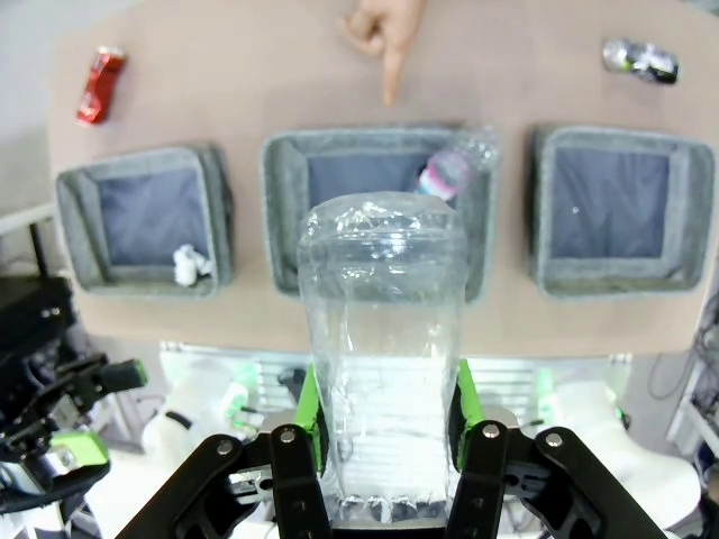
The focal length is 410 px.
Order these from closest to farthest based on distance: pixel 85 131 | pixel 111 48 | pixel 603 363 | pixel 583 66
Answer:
pixel 583 66 < pixel 111 48 < pixel 85 131 < pixel 603 363

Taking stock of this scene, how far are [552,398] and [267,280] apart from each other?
609mm

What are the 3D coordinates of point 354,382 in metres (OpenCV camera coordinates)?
(-0.001, 0.029, 0.119)

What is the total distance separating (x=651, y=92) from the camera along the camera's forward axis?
17.65 inches

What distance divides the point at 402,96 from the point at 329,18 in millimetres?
151

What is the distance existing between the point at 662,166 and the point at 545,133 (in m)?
0.23

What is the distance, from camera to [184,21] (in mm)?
501

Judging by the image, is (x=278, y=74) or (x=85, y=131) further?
(x=85, y=131)

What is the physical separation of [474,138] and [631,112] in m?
0.29

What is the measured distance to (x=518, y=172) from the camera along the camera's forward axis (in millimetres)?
525

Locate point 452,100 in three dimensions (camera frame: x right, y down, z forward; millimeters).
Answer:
(127, -242, 504)

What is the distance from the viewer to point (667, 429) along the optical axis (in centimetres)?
162.0

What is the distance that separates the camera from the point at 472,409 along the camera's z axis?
115 millimetres

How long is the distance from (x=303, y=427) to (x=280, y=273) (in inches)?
17.93

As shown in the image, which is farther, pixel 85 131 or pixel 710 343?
pixel 710 343

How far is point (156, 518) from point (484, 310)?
22.72 inches

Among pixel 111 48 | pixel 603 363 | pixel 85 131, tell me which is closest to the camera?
pixel 111 48

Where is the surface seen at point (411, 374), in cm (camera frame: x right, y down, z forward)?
(1.6, 2.6, 11.5)

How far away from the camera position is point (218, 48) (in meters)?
0.51

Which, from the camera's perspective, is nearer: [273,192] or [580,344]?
[273,192]

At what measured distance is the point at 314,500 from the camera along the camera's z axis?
85 millimetres

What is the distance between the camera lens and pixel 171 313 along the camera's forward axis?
2.229 feet

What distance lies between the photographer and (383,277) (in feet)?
0.36
